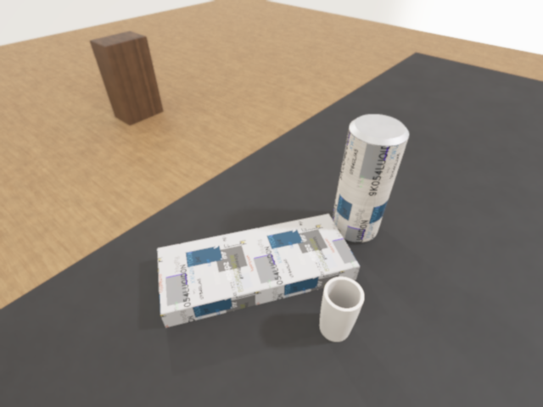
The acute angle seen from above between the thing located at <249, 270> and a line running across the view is 16°.
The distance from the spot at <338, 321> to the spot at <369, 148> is 14.8 centimetres.
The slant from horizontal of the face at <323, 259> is 0°.
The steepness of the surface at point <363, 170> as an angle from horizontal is 90°.
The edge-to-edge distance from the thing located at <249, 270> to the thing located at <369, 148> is 0.5 centimetres.
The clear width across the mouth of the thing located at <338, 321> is 2.7 centimetres.
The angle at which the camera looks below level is 42°.
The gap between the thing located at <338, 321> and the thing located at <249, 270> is 2.5 centimetres.
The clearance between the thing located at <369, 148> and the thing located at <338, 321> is 8.8 centimetres.
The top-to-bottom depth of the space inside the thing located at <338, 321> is 4.9 centimetres.
